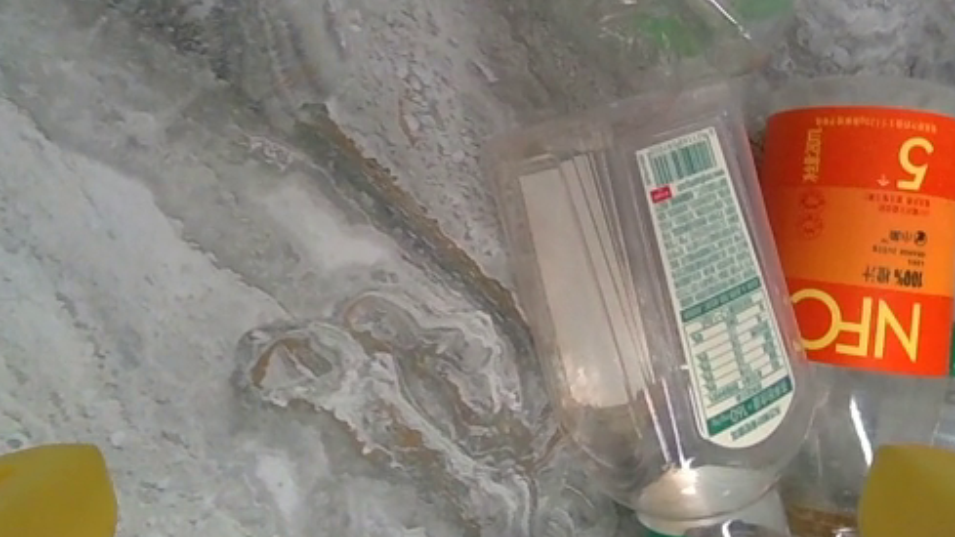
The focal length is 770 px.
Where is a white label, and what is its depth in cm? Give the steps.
Position in the image: (727, 327)
Edges: (685, 137), (754, 442)
Span in the image = sqrt((754 - 685)**2 + (442 - 137)**2) = 313 px
True span ~ 7.6 cm
Distance from the camera = focal length * true span / span in the image = 770 * 7.6 / 313 = 18.7 cm
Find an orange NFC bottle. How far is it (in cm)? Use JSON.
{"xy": [862, 168], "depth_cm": 21.9}
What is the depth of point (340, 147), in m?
0.207
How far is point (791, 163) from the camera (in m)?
0.233
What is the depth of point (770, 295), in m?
0.192
